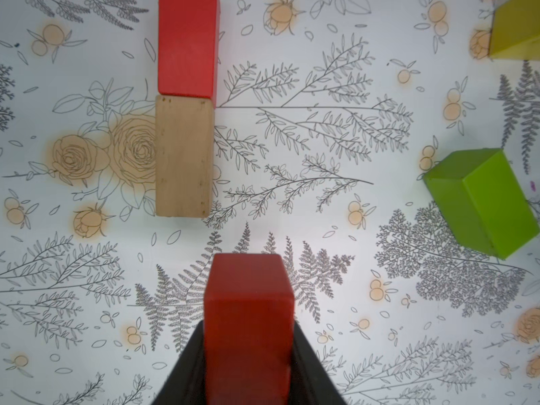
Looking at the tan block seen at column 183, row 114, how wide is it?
3.0 cm.
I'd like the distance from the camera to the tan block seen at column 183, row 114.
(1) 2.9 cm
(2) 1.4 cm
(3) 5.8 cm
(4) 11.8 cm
4
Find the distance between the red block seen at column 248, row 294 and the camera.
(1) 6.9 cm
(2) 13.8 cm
1
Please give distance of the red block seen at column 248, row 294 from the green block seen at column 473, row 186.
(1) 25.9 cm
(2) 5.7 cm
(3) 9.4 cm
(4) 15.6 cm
4
